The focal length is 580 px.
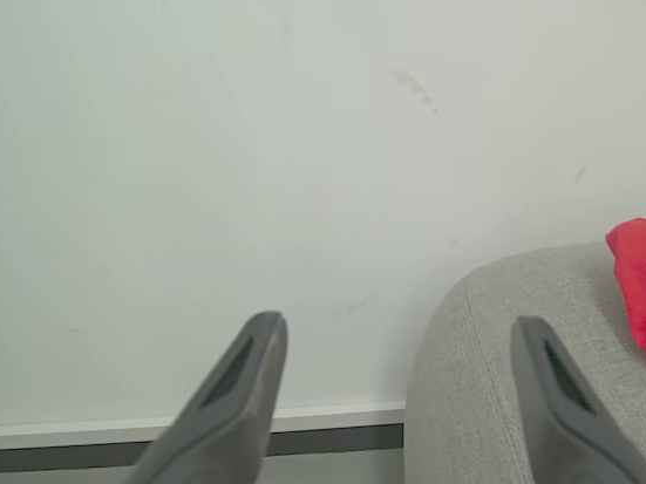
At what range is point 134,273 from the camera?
1.931 ft

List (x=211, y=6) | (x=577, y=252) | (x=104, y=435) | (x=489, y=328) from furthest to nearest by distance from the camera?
(x=104, y=435) → (x=211, y=6) → (x=577, y=252) → (x=489, y=328)

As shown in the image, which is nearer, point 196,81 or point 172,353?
point 196,81

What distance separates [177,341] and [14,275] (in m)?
0.165

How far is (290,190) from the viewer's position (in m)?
0.544

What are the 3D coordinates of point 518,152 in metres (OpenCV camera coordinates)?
(0.180, -0.084, 0.518)

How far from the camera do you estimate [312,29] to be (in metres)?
0.483

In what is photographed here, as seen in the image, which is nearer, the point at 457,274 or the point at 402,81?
the point at 402,81

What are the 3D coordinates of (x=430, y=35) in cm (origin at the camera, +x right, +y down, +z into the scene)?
(8.9, -17.1, 47.9)

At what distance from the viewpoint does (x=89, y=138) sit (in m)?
0.531

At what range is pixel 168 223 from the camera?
1.847 ft

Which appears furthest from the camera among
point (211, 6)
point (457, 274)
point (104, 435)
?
point (104, 435)

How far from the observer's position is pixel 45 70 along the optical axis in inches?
19.98

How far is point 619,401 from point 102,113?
462 mm

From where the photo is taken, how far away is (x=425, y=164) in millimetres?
527

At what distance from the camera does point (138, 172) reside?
54.2 cm

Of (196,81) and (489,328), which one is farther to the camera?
(196,81)

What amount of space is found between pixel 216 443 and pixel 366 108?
17.91 inches

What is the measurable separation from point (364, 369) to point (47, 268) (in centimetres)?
33.5

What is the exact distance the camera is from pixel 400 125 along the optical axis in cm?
51.3

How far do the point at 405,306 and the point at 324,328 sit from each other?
0.297 ft

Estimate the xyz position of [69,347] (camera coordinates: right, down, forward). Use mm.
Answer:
(-267, 113, 631)

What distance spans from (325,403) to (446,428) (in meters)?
0.345
